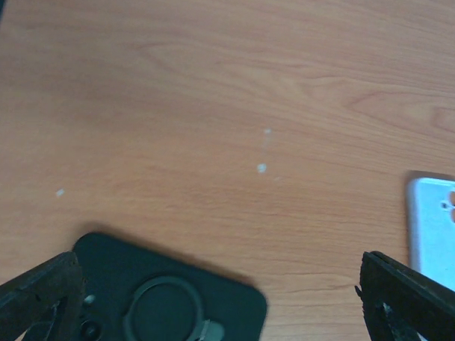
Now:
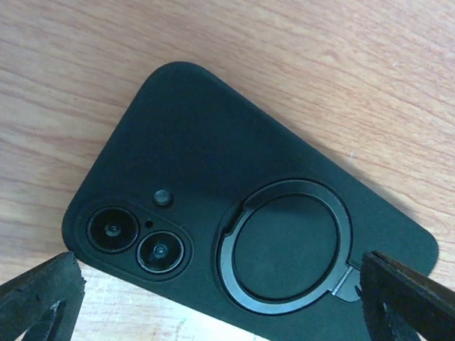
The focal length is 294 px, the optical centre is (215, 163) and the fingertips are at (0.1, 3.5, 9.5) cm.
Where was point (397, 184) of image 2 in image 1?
[235, 264]
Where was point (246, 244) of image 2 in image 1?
[138, 318]
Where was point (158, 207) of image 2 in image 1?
[87, 305]
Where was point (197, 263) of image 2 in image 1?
[111, 335]
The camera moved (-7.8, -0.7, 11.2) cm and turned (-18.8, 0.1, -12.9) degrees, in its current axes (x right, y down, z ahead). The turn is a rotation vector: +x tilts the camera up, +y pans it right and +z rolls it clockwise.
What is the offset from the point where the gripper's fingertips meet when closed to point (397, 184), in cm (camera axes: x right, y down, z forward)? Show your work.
Match in image 1: (235, 264)
Lens distortion: small
Corrected for the turn = (235, 264) rotated by (18.8, -0.1, 12.9) degrees = (222, 166)
Parallax in x = 222 - 397 = -175 px
Pixels from centre = 222 - 215 = 7 px
Depth = (focal length * move right - pixels from centre * move ahead) / parallax = (294 * (-7.8) - 7 * 11.2) / (-175) = (-2293.2 - 78.4) / (-175) = -2371.6 / (-175) = 13.6 cm
Right of the camera = (x - centre x) * depth / focal length = (397 - 215) * 13.6 / 294 = 8.4 cm
Down from the camera = (y - centre y) * depth / focal length = (184 - 163) * 13.6 / 294 = 1.0 cm
Offset = (right, down, depth) - fingertips = (8.4, 1.0, 13.6) - (0.1, 3.5, 9.5) = (8.3, -2.5, 4.1) cm
If I closed now, would that point be between the fingertips? no
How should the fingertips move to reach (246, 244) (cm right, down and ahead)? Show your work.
Match in image 1: (138, 318)
Lens distortion: small
Corrected for the turn = (138, 318) rotated by (18.8, -0.1, 12.9) degrees = (126, 192)
Parallax in x = 126 - 246 = -120 px
Pixels from centre = 126 - 215 = -89 px
Depth = (focal length * move right - pixels from centre * move ahead) / parallax = (294 * (-7.8) - (-89) * 11.2) / (-120) = (-2293.2 - (-996.8)) / (-120) = -1296.4 / (-120) = 10.8 cm
Right of the camera = (x - centre x) * depth / focal length = (246 - 215) * 10.8 / 294 = 1.1 cm
Down from the camera = (y - centre y) * depth / focal length = (244 - 163) * 10.8 / 294 = 3.0 cm
Offset = (right, down, depth) - fingertips = (1.1, 3.0, 10.8) - (0.1, 3.5, 9.5) = (1.0, -0.5, 1.3) cm
If I closed now, would that point be between the fingertips? maybe
